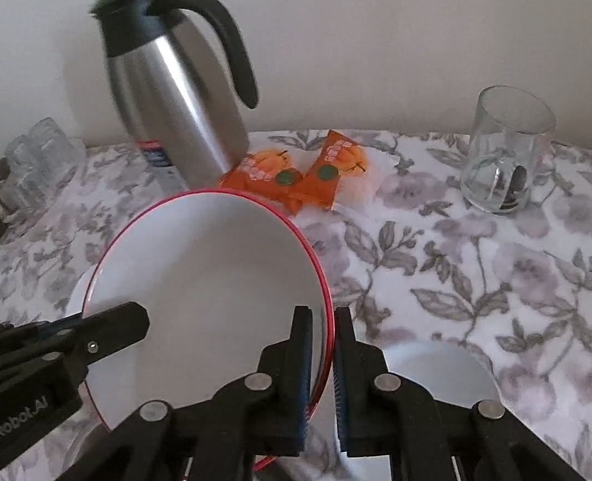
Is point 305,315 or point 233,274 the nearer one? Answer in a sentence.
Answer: Point 305,315 sits closer.
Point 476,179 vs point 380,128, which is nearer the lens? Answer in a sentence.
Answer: It's point 476,179.
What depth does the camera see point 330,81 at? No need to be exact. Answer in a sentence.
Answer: It's roughly 0.41m from the lens.
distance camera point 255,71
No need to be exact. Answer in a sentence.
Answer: I'd estimate 0.41m.
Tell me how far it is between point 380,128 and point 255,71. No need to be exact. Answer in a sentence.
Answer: It comes to 0.19m.
